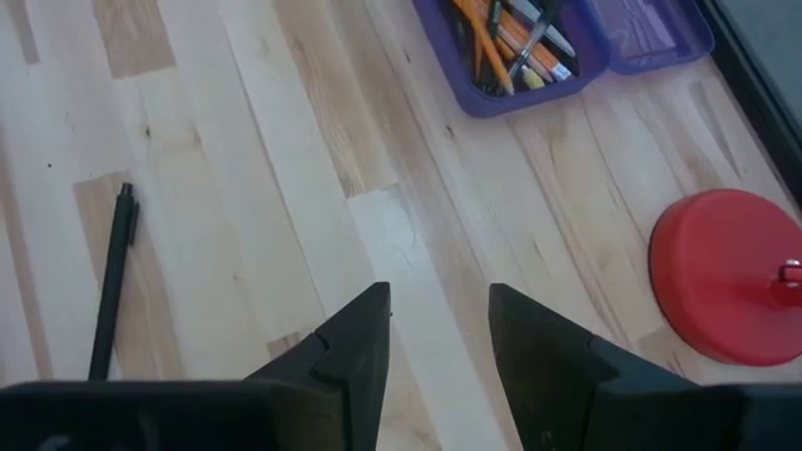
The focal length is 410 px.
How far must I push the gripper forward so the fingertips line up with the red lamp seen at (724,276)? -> 19.3 cm.
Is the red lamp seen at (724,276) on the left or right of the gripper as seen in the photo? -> Right.
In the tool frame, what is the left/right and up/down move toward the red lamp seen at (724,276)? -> Right 24.8 cm, down 9.3 cm.
